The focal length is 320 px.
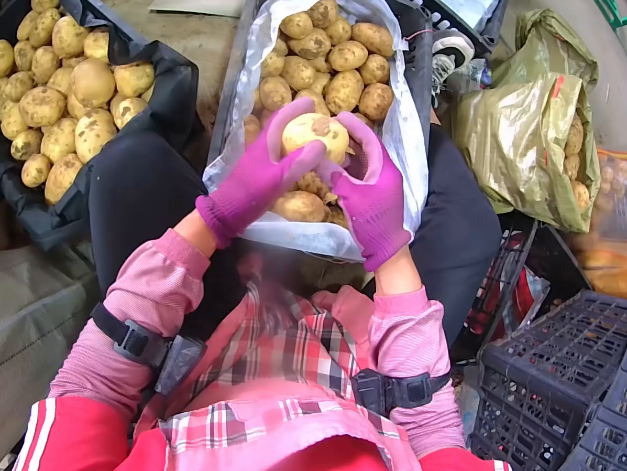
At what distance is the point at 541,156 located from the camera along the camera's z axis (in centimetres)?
42.4

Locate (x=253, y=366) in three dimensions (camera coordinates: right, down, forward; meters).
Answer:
(-0.074, 0.166, 0.380)

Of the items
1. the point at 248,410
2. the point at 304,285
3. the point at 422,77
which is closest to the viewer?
the point at 248,410

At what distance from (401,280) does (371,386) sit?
117 millimetres

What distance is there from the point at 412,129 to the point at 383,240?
279mm

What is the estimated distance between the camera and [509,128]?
497 mm

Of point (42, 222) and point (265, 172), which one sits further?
point (42, 222)

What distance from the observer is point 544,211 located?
49.2 centimetres

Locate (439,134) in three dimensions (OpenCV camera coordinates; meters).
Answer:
(0.247, -0.193, 0.567)

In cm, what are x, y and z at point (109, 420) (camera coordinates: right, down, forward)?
(-17.3, 16.2, 20.4)

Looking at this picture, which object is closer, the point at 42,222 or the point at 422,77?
the point at 42,222

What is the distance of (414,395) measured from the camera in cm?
30.7

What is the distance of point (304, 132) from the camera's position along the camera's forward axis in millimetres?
310

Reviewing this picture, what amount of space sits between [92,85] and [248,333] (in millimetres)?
466

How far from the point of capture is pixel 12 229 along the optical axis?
53.5cm

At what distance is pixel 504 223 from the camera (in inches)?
25.74

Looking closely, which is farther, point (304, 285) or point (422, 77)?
point (304, 285)

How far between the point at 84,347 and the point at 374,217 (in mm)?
316

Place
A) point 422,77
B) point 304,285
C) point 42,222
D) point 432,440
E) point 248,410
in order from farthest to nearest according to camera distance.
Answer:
point 304,285, point 422,77, point 42,222, point 432,440, point 248,410

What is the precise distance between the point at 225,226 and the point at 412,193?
31.9 cm

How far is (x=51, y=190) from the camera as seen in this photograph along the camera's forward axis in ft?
1.29

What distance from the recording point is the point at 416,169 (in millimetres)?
495

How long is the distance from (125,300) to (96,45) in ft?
1.46
